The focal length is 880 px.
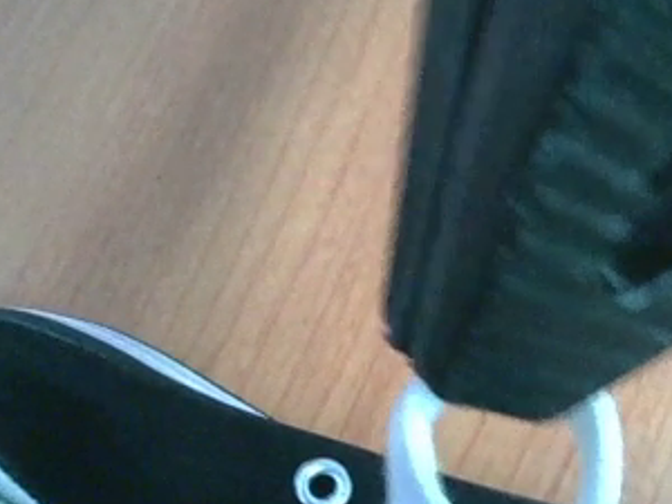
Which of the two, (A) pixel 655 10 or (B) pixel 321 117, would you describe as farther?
(B) pixel 321 117

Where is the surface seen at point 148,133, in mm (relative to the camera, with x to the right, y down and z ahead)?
(-42, -26, 203)

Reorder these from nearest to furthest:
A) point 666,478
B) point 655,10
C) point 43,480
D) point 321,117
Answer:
point 655,10 < point 43,480 < point 666,478 < point 321,117

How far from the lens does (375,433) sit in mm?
177

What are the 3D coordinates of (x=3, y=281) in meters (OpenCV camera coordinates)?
(-0.071, 0.007, 0.193)

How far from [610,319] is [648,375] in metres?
0.124

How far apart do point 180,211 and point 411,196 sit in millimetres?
132

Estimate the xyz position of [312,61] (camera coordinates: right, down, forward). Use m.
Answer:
(-0.005, -0.044, 0.207)

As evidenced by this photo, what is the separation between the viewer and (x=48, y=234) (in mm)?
196

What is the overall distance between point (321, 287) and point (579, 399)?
120mm

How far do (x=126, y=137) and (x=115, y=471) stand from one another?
0.289ft

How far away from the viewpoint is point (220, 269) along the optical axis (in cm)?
19.1

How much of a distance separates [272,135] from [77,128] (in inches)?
1.74

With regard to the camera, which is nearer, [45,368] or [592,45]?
[592,45]

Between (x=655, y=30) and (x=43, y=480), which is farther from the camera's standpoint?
(x=43, y=480)

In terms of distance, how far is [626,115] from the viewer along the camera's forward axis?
0.051 meters

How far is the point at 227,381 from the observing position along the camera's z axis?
183 mm

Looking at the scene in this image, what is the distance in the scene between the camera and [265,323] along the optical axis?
0.186 meters

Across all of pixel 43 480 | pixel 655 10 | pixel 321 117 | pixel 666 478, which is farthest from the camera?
pixel 321 117

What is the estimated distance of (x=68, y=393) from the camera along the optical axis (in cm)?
14.6

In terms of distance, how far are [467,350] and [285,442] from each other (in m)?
0.086

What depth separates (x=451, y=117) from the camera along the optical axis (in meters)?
0.064

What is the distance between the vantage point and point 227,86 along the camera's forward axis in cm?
20.6
